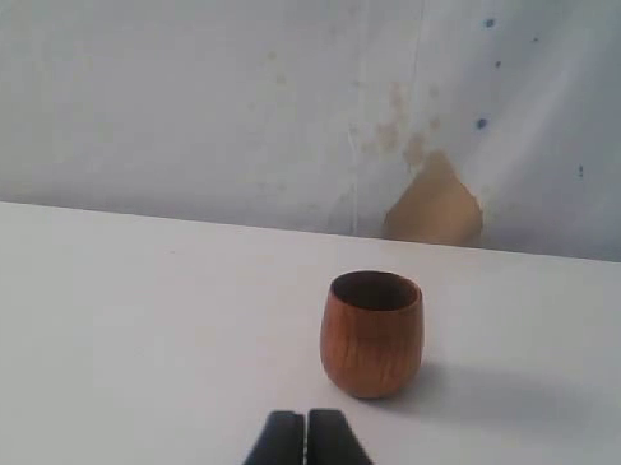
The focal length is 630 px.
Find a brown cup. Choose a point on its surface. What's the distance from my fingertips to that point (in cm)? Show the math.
Where the fingertips would meet: pixel (303, 444), depth ≈ 12.0 cm
Brown cup: pixel (371, 333), depth ≈ 42.3 cm
Ahead = object depth - fingertip depth = 42.3 - 12.0 = 30.3 cm
Right of the fingertips ≈ 5.0 cm
Down from the fingertips ≈ 0.6 cm
Straight-line distance = sqrt(ahead^2 + right^2 + down^2) = sqrt(30.3^2 + 5.0^2 + 0.6^2) = 30.7 cm
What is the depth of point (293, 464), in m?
0.093
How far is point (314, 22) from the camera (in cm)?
67.3
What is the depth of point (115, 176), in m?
0.797
